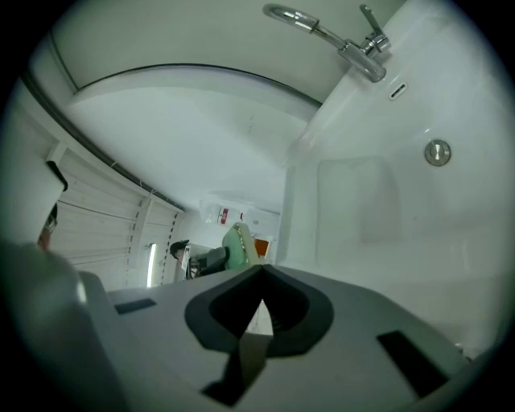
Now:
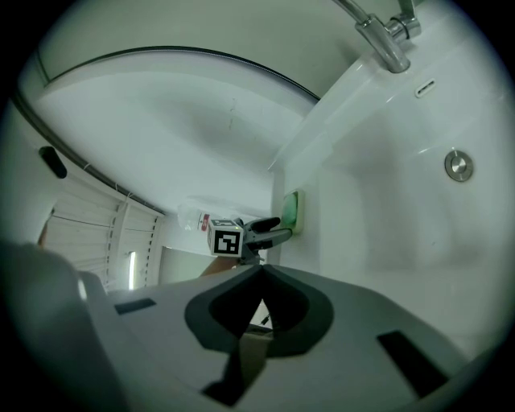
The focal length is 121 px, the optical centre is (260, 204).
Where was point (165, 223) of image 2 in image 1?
[185, 218]
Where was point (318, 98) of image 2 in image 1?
[321, 104]
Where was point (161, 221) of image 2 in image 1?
[181, 217]
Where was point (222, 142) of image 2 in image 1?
[243, 144]
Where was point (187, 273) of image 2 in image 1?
hidden
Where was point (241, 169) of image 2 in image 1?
[258, 167]
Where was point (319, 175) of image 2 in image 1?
[319, 170]
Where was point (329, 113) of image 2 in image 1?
[327, 119]
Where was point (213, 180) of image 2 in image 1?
[233, 177]
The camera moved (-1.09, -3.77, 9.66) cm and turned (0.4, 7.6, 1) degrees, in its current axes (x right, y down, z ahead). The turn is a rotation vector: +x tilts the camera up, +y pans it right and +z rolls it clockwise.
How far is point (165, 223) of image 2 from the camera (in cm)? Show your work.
Match in image 1: (185, 218)
Lens distortion: too large to triangulate
Depth by eye ≈ 306.6 cm
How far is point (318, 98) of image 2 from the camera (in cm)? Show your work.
Match in image 1: (321, 104)
Lens distortion: too large to triangulate
Depth by eye ≈ 31.7 cm
